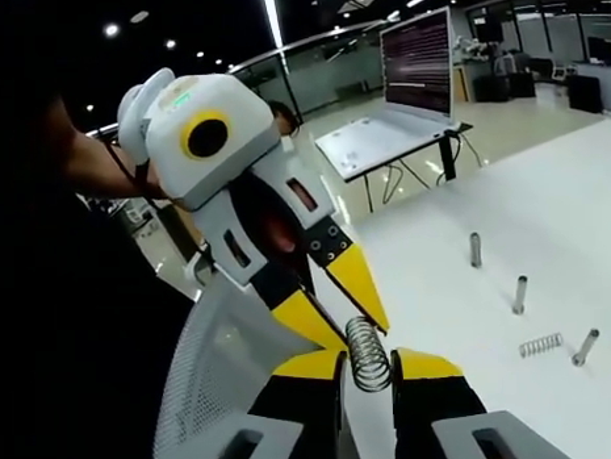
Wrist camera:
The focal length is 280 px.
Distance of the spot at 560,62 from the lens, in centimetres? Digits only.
262.3
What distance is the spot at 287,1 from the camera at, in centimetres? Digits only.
364.6
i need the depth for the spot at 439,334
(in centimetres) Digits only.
29.2
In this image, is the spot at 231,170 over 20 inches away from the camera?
nope
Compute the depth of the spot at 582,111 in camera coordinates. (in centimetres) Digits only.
221.1
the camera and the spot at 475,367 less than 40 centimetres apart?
yep
